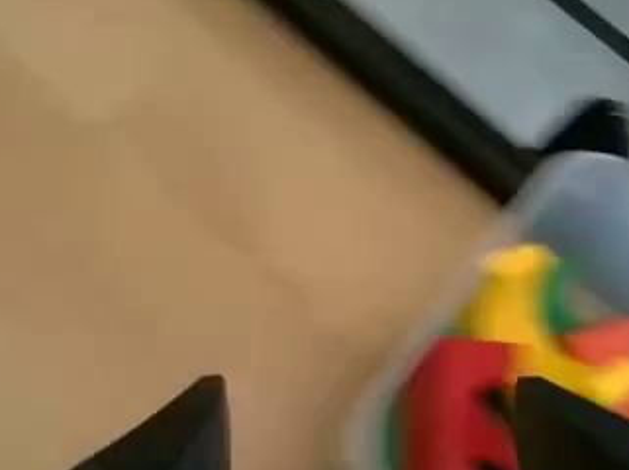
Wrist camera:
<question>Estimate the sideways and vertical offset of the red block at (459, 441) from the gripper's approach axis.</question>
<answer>The gripper should go 32 mm to the right and 46 mm down.</answer>
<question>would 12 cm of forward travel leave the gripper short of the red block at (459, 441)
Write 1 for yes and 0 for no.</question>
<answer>0</answer>
